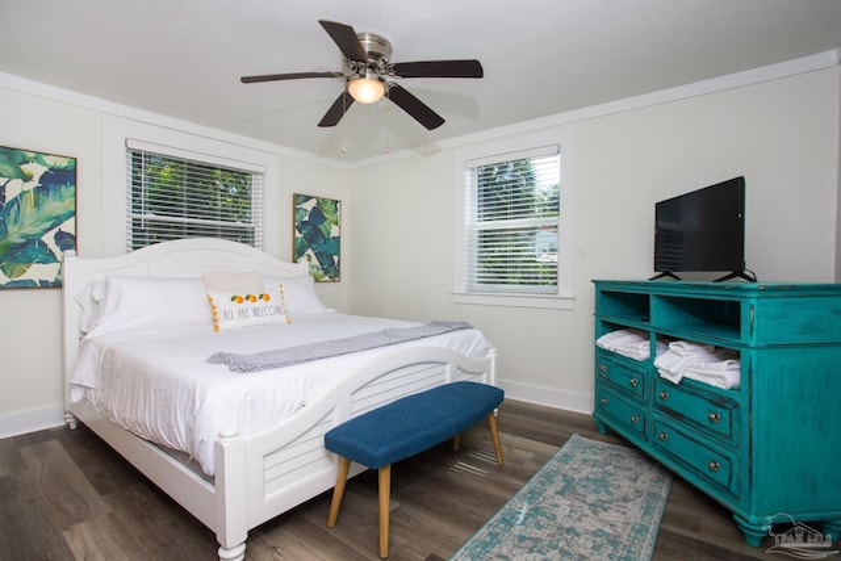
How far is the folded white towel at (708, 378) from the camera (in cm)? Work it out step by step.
Edge pixels: (683, 376), (740, 378)
True size ≈ 24.1 cm
Size in pixels = √((740 − 683)² + (378 − 376)²) = 57 px
Focal length ≈ 410 px
Depth = focal length × true size / size in pixels = 410 × 24.1 / 57 = 173.4 cm
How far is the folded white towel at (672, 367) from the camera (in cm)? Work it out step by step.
Edge pixels: (655, 357), (684, 372)
True size ≈ 15.9 cm
Size in pixels = √((684 − 655)² + (372 − 357)²) = 33 px
Depth = focal length × true size / size in pixels = 410 × 15.9 / 33 = 197.5 cm
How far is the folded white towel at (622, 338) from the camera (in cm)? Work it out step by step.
Edge pixels: (596, 343), (648, 336)
True size ≈ 32.7 cm
Size in pixels = √((648 − 596)² + (343 − 336)²) = 52 px
Depth = focal length × true size / size in pixels = 410 × 32.7 / 52 = 257.8 cm
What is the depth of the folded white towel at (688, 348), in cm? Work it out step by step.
Edge pixels: (668, 347), (715, 347)
True size ≈ 22.9 cm
Size in pixels = 715 − 668 = 47 px
Depth = focal length × true size / size in pixels = 410 × 22.9 / 47 = 199.8 cm
